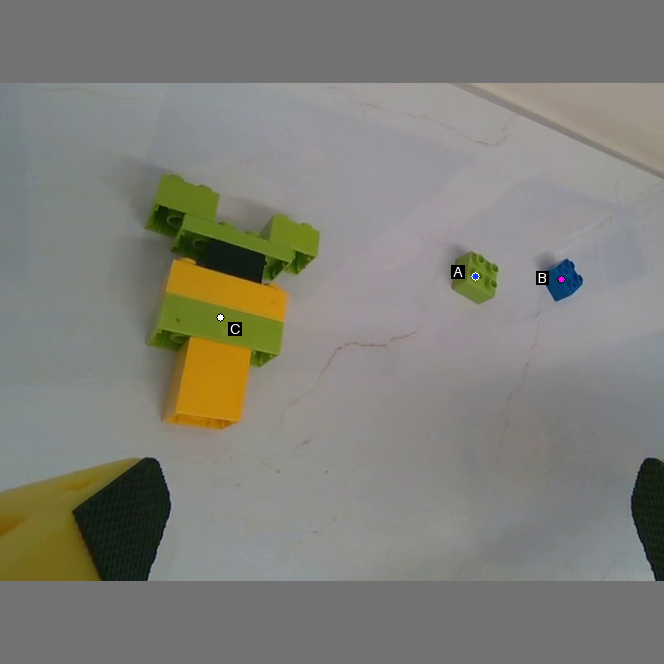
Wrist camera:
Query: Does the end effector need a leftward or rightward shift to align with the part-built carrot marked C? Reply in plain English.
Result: Confirmed: left.
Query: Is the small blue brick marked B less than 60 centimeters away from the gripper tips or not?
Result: yep
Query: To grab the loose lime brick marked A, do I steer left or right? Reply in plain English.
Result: The loose lime brick marked A? right.
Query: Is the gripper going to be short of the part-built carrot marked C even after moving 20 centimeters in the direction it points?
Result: nope
